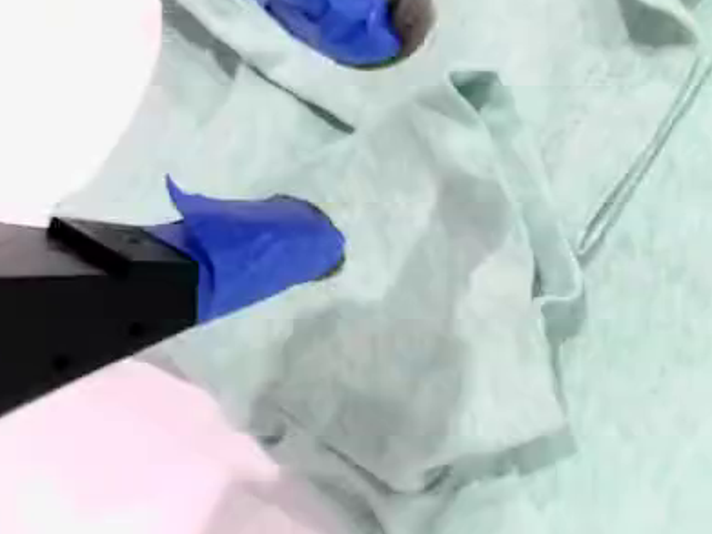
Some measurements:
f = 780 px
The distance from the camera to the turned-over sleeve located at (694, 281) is fifteen centimetres.
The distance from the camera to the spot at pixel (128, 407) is twenty-five centimetres.
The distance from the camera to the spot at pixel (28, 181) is thirty-two centimetres.
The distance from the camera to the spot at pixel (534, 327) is sixteen centimetres.
